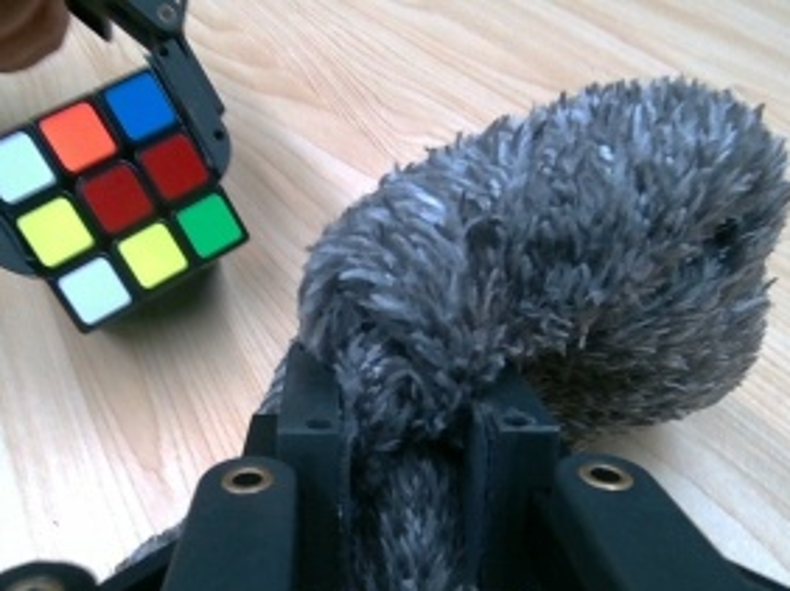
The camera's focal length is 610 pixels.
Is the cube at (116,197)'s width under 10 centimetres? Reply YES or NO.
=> YES
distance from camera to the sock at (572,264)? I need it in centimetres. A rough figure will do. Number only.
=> 8
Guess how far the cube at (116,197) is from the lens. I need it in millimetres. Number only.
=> 167
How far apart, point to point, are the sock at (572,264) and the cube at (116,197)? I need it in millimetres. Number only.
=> 131
